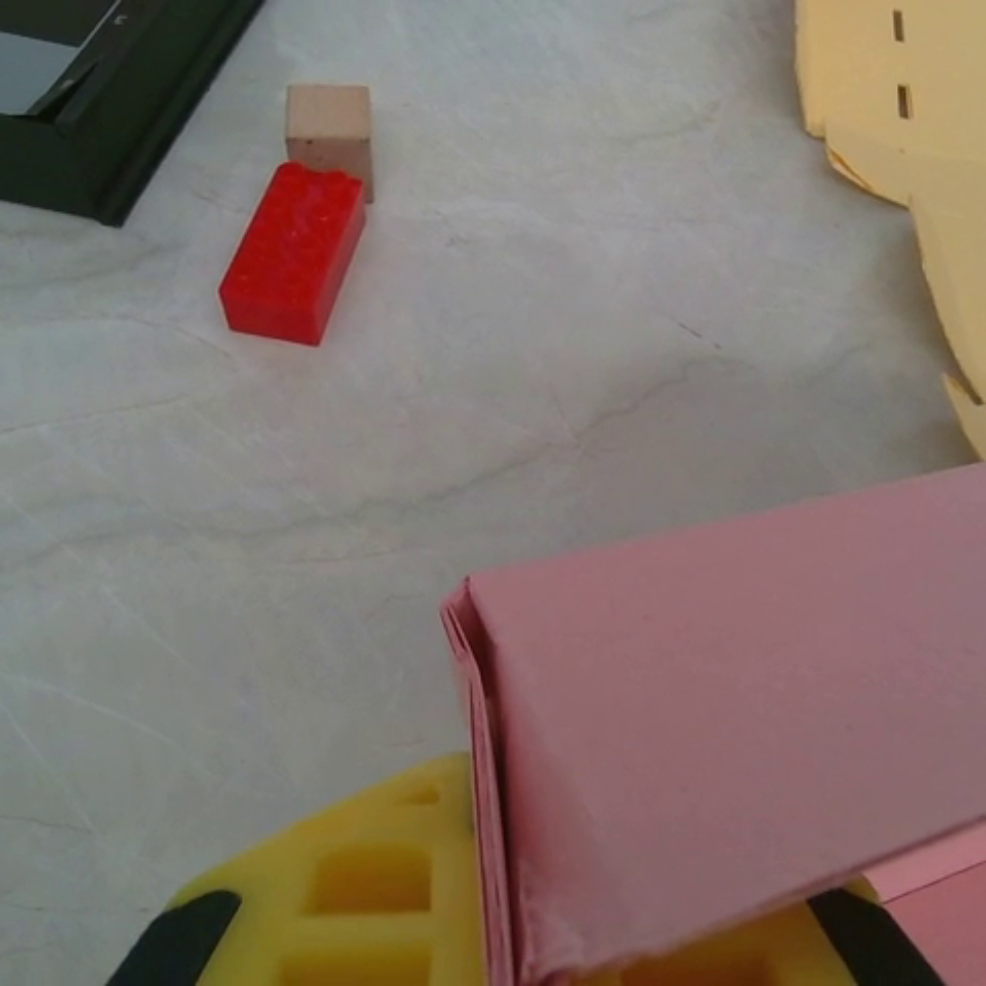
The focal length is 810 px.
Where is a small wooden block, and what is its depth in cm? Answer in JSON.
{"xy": [329, 128], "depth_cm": 28.5}
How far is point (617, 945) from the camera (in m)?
0.06
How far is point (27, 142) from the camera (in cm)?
26.2
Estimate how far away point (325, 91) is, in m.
0.29
